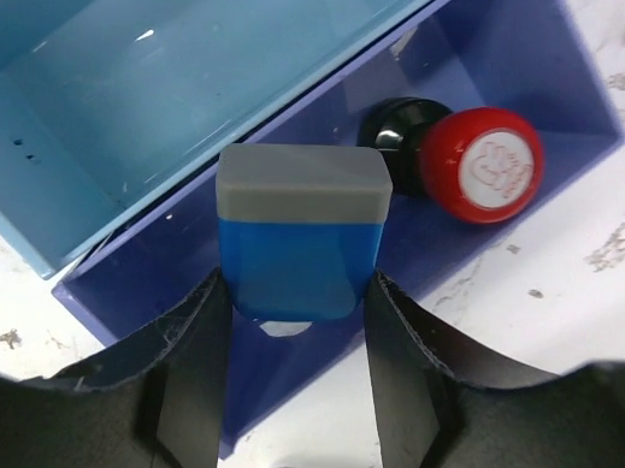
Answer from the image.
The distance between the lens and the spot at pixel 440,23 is 7.8 inches.
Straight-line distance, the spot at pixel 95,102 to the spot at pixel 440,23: 5.8 inches.
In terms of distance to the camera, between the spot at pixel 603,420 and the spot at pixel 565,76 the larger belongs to the spot at pixel 565,76.
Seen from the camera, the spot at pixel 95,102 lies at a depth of 7.2 inches.
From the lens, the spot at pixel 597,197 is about 9.4 inches away.
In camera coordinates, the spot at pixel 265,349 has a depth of 7.0 inches.
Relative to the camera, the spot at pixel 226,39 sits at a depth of 7.3 inches.
